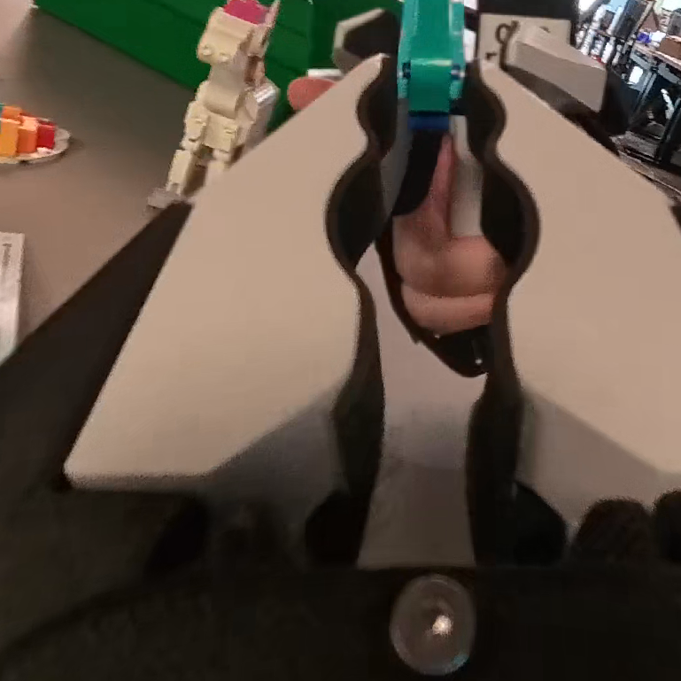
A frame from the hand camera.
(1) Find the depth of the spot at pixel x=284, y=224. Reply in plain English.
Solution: 93mm.
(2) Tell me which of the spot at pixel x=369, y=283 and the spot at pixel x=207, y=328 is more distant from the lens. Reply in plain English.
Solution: It would be the spot at pixel x=369, y=283.
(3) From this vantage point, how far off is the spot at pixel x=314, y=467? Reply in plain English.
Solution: The spot at pixel x=314, y=467 sits about 76mm away.
